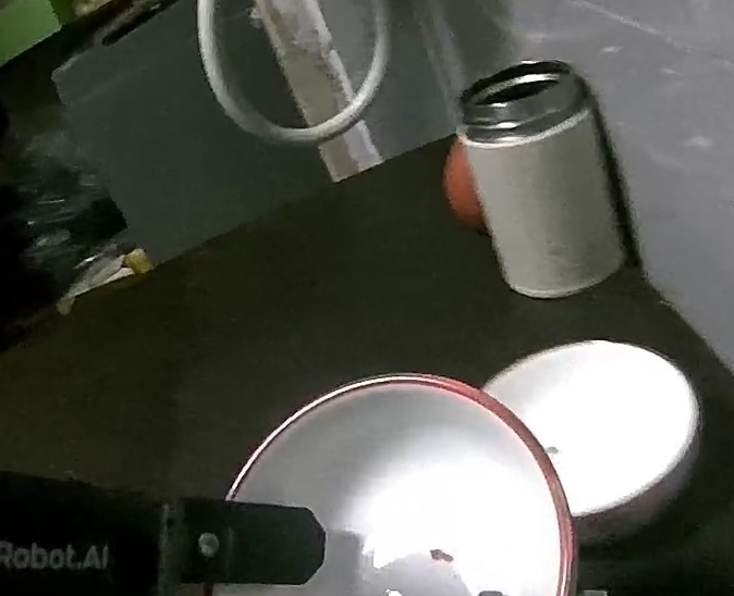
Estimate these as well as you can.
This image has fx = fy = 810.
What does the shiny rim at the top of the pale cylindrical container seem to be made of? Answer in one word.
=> Metal
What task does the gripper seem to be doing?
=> It seems to be picking up or moving the red-rimmed white bowl.
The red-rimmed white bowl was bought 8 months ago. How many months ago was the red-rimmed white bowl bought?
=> The red-rimmed white bowl was bought 8 months ago.
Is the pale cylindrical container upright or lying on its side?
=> It is upright.
What is the distance between the camera and the point at (292,322) (cm)?
=> ~47.0 cm
